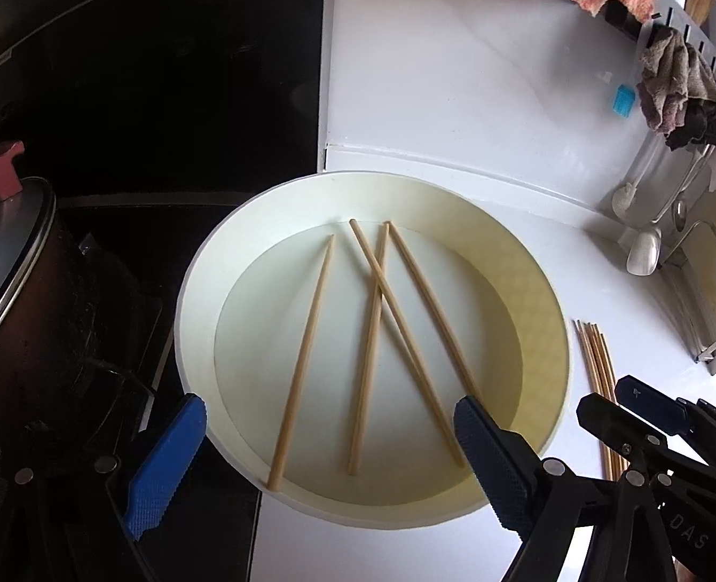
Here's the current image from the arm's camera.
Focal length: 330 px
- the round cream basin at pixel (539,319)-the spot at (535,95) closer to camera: the round cream basin at pixel (539,319)
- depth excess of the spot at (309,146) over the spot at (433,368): 3 inches
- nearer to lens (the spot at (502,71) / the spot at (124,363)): the spot at (124,363)
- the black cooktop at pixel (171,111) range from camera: 11 inches
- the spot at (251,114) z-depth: 11 inches
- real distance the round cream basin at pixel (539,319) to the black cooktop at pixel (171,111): 16 inches
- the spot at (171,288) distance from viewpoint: 11 inches
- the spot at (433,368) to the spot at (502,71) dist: 14 inches
